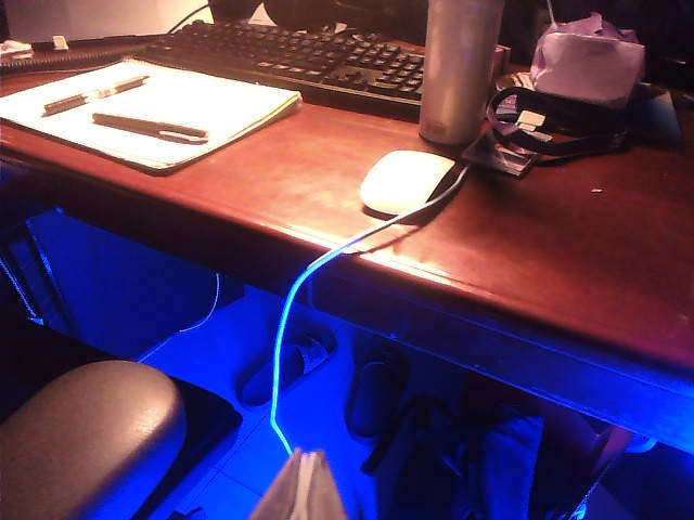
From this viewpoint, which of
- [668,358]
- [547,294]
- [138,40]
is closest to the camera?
[668,358]

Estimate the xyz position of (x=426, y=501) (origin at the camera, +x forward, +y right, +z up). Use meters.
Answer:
(0.799, 0.114, -0.388)

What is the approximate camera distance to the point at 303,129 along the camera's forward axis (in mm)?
535

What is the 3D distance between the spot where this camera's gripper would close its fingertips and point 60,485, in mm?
235

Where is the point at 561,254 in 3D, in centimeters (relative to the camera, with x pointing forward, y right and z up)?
(34.8, 14.4, 0.5)

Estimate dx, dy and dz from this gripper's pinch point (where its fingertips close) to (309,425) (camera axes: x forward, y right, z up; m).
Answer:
(1.064, -0.100, -0.348)

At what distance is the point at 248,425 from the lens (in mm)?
1151

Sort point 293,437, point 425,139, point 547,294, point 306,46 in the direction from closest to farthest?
point 547,294
point 425,139
point 306,46
point 293,437

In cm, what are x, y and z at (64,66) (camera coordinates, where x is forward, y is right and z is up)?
(72.6, -42.9, 28.7)

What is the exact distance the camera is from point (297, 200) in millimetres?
408

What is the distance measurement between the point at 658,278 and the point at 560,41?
308 mm

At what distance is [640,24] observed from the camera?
0.793 metres

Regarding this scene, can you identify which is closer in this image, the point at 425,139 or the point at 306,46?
the point at 425,139

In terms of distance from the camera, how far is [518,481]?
0.691 meters

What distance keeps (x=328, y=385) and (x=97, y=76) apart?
86.6 cm

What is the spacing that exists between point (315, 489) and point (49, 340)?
651mm

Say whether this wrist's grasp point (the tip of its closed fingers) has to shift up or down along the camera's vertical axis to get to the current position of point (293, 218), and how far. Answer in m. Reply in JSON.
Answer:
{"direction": "up", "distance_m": 0.072}

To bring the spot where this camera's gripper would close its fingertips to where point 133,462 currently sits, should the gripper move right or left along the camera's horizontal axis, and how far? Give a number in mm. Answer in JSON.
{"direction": "left", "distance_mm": 117}

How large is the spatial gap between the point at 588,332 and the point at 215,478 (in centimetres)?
97.2

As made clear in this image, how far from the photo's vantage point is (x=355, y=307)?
0.364 meters

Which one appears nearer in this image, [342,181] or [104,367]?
[104,367]

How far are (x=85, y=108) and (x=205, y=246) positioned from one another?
0.283 metres

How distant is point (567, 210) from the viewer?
15.59 inches

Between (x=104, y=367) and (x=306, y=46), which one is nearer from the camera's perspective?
(x=104, y=367)

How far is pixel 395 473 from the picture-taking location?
1.058 metres

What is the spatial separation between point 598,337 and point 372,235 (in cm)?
16.3

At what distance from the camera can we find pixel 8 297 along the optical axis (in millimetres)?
1026
